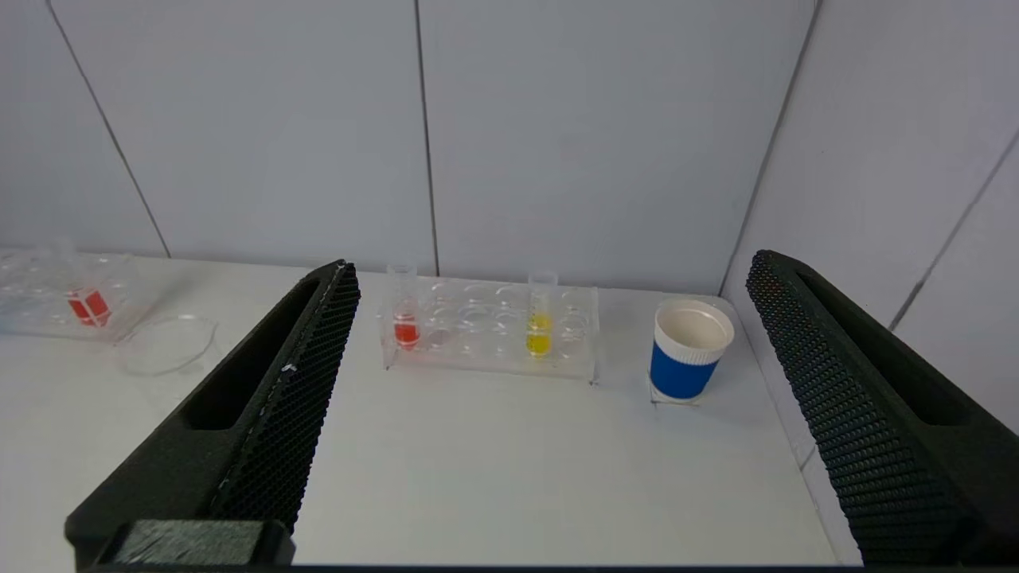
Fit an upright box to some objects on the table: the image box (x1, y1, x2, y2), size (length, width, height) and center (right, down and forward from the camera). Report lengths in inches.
blue and white cup: [649, 298, 734, 403]; [2.8, 2.8, 3.5]; [7.2, 2.9, 21.3] in

